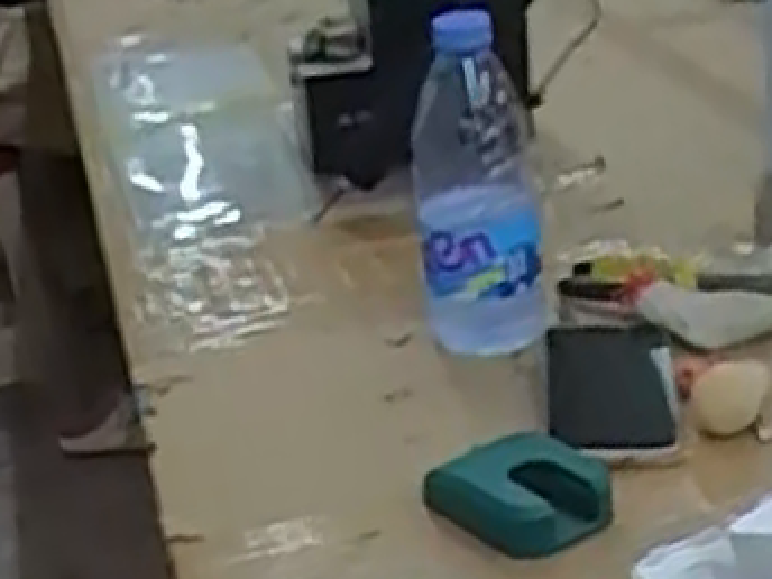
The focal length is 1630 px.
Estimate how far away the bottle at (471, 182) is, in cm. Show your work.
Opposite edges: (458, 9), (493, 357)
True size ~ 20.8 cm
Apparent size = sqrt((493 - 458)**2 + (357 - 9)**2) = 350 px
Distance from the camera = focal length * true size / apparent size = 1630 * 20.8 / 350 = 96.9 cm
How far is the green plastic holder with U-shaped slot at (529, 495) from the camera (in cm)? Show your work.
Opposite edges: (421, 495), (612, 495)
True size ~ 9.3 cm
Apparent size = 612 - 421 = 191 px
Distance from the camera = focal length * true size / apparent size = 1630 * 9.3 / 191 = 79.4 cm
